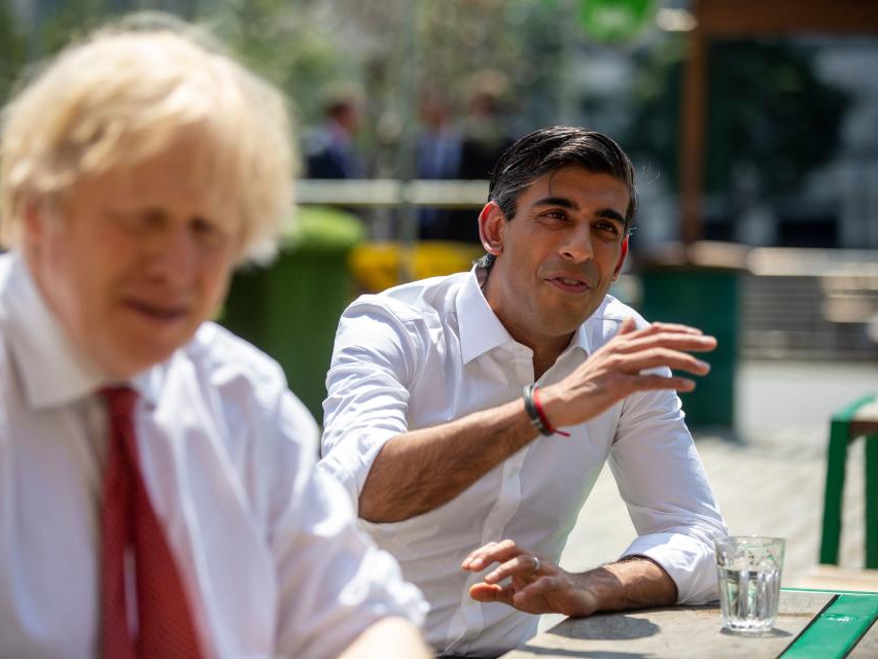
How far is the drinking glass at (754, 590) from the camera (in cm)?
235.0
